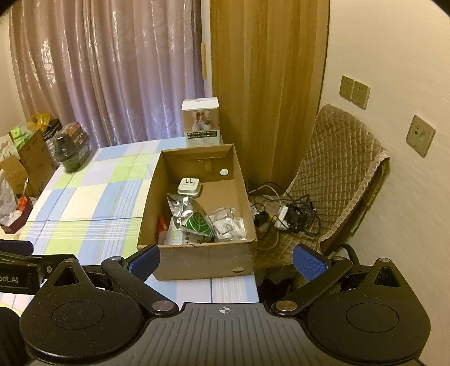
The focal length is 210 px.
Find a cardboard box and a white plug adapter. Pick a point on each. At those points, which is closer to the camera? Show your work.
Cardboard box: at (199, 113), depth ≈ 70.0 cm
White plug adapter: at (189, 186), depth ≈ 61.8 cm
Depths: 61.8 < 70.0
Closer: white plug adapter
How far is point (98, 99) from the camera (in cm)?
138.4
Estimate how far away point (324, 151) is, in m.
0.80
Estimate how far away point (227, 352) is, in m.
0.04
